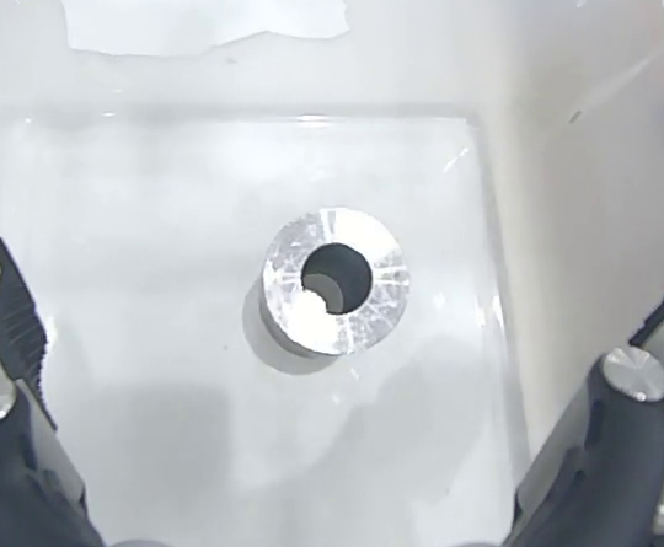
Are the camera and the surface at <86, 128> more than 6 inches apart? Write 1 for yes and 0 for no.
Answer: 1
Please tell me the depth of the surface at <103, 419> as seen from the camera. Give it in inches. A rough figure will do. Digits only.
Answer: 7
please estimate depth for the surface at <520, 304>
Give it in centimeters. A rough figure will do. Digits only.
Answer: 20
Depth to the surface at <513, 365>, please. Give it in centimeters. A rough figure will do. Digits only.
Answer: 20
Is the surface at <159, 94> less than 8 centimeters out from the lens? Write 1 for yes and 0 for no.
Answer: 0
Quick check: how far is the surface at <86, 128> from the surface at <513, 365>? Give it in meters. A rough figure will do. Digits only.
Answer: 0.17
